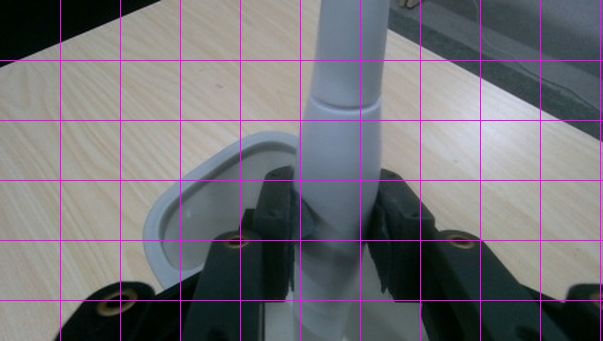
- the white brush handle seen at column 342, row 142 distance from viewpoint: 8 cm
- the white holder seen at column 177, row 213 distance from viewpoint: 12 cm
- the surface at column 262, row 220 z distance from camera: 7 cm
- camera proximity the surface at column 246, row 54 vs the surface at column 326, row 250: the surface at column 326, row 250
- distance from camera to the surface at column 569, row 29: 130 cm
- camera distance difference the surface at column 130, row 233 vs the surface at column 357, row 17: 16 cm
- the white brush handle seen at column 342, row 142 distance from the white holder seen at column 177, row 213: 8 cm
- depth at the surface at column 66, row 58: 34 cm
